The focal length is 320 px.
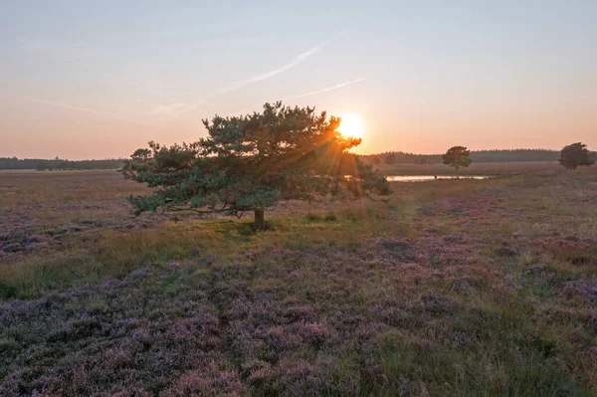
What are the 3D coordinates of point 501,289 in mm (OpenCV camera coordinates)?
(4952, 2203, 7832)

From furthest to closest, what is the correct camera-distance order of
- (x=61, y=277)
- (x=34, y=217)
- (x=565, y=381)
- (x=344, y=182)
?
(x=34, y=217) > (x=344, y=182) > (x=61, y=277) > (x=565, y=381)

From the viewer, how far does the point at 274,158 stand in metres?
14.4

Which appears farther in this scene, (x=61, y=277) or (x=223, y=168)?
(x=223, y=168)

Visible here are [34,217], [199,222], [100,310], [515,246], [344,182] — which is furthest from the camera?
[34,217]

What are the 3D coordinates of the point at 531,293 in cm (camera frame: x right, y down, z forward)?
(558, 226, 769)

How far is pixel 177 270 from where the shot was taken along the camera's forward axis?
10.2 meters

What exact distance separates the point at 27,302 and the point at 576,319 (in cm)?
1228

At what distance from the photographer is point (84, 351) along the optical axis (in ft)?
19.0

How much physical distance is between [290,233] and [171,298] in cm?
794

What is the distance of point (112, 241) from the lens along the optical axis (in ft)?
45.0

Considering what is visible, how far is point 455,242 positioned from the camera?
13.6 metres

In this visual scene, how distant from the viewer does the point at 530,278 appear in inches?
346

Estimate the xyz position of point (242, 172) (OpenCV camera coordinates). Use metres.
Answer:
(-2.53, -1.16, 14.49)

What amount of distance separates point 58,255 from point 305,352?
11.7 m

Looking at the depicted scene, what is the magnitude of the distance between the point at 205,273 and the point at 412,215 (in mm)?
16659

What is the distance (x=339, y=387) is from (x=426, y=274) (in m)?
5.90

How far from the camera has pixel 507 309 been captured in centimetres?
646

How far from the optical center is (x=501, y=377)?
433cm

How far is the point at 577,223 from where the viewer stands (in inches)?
649

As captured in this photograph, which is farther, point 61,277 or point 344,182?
point 344,182

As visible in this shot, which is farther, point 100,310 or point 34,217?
point 34,217

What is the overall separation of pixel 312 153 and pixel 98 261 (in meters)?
9.49
